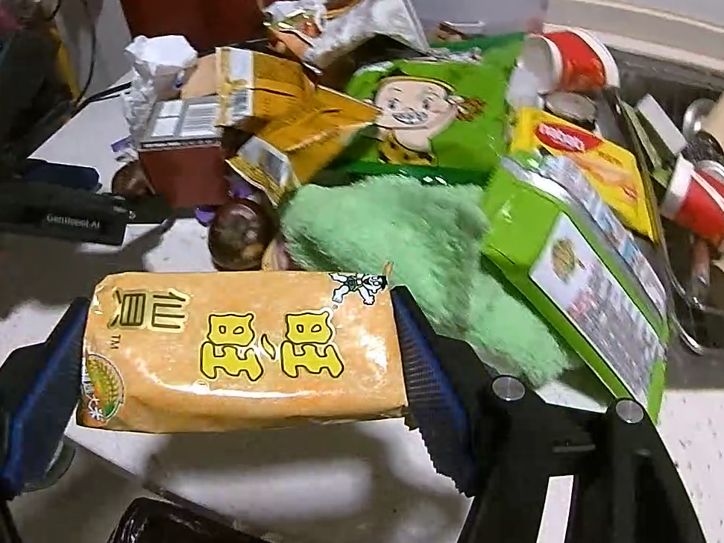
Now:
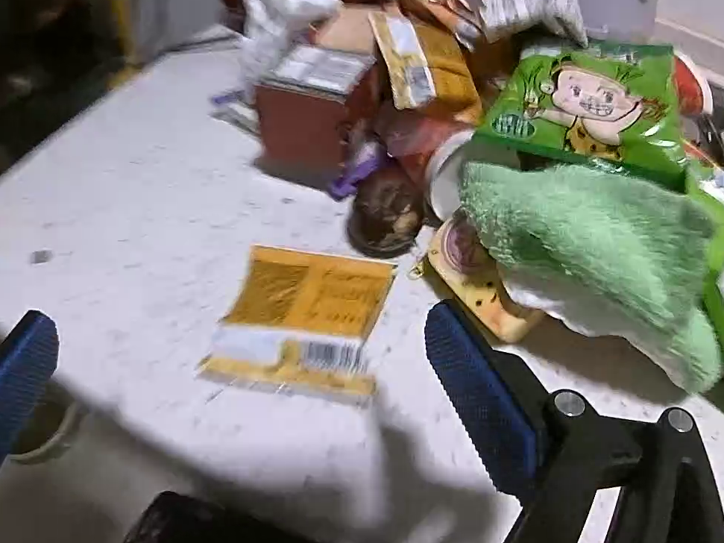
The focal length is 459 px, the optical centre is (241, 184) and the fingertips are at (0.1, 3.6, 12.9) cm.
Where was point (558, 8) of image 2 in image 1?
[378, 26]
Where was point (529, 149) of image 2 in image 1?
[345, 165]
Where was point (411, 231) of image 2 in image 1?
[257, 255]
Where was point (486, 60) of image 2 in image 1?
[327, 81]
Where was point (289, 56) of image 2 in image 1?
[157, 113]
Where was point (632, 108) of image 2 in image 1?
[449, 111]
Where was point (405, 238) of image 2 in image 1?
[252, 261]
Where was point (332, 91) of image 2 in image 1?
[203, 138]
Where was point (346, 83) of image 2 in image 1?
[213, 127]
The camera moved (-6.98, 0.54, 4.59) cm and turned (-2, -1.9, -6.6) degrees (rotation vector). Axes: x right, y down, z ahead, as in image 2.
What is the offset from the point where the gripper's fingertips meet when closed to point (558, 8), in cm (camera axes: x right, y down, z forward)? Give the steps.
Match in image 1: (378, 26)
Lens distortion: too large to triangulate
Depth by eye ≈ 18.5 cm
Right of the camera ≈ 16.6 cm
Down from the camera ≈ -9.2 cm
From the fingertips = (right, down, depth) - fingertips = (16.6, -9.2, 18.5) - (0.1, 3.6, 12.9) = (16.5, -12.8, 5.6) cm
Between the fingers? no
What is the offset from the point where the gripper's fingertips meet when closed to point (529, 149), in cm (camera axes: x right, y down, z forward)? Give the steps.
Match in image 1: (345, 165)
Lens distortion: too large to triangulate
Depth by eye ≈ 17.8 cm
Right of the camera ≈ 13.1 cm
Down from the camera ≈ -1.6 cm
From the fingertips = (right, down, depth) - fingertips = (13.1, -1.6, 17.8) - (0.1, 3.6, 12.9) = (13.0, -5.2, 4.9) cm
Between the fingers? no
